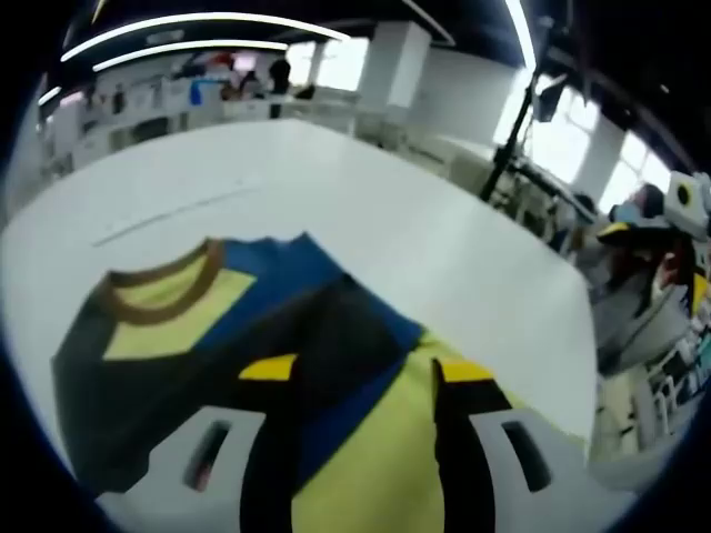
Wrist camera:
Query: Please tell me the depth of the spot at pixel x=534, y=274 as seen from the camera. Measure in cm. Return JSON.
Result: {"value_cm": 32.5}
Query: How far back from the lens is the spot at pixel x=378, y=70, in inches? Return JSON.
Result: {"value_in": 121.8}
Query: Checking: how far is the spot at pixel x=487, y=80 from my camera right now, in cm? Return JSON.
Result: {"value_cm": 294.8}
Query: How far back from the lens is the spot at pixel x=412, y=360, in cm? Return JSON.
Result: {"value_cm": 16.6}
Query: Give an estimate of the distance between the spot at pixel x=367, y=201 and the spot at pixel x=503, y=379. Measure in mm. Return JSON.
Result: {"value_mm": 306}
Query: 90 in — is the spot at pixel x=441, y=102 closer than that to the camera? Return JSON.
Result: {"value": false}
